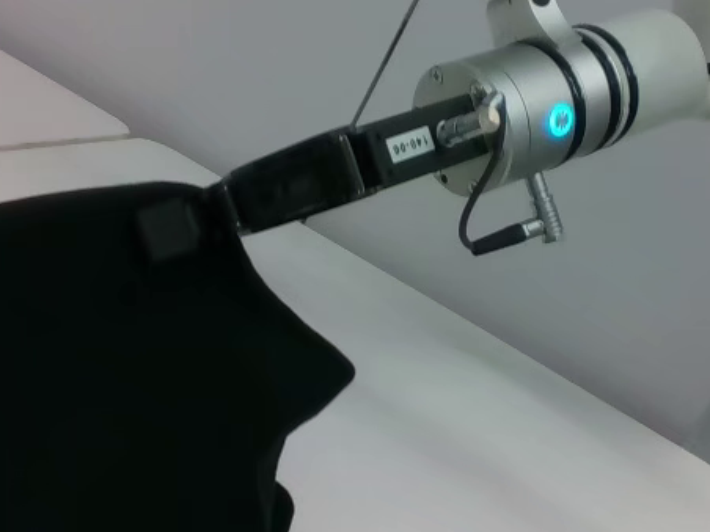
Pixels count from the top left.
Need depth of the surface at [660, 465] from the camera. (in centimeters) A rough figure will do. 72 centimeters.
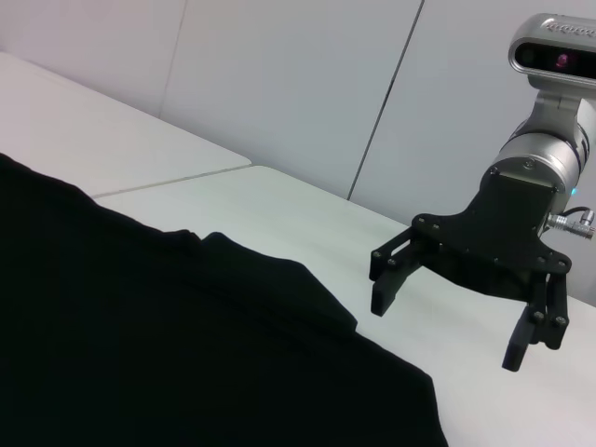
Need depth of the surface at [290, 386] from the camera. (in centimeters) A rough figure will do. 38 centimeters.
